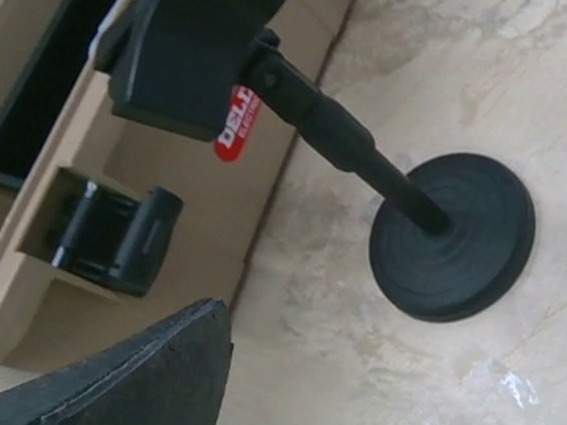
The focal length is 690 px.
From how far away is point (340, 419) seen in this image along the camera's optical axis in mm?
415

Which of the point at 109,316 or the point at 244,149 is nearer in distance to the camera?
the point at 109,316

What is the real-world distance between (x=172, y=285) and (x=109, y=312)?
4.9 centimetres

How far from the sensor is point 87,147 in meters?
0.391

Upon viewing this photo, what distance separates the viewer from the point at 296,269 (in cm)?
49.3

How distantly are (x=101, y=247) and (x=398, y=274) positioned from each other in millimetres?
168

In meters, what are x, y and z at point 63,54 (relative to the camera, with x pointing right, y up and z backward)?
(-0.173, 0.128, -0.608)

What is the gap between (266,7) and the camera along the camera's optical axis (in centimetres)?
26.3

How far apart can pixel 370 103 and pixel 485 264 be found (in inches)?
7.28

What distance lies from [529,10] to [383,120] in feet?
0.427

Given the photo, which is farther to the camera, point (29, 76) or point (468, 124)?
point (29, 76)

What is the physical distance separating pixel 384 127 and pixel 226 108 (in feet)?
0.778

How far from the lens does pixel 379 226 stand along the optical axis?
0.440 meters

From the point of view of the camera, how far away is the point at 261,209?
526 mm

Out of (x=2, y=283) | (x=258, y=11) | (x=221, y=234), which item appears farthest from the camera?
(x=221, y=234)

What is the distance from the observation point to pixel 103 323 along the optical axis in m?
0.429

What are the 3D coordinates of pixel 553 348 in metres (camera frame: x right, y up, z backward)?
(0.143, -0.073, -0.346)

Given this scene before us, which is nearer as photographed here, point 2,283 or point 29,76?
point 2,283

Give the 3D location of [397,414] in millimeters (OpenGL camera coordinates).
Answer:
(66, -117, -391)

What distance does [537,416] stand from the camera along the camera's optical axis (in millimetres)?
336

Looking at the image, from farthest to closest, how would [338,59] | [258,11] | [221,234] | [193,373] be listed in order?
[338,59] > [221,234] > [258,11] > [193,373]

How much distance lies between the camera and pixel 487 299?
1.241 ft

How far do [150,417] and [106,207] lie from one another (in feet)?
0.997
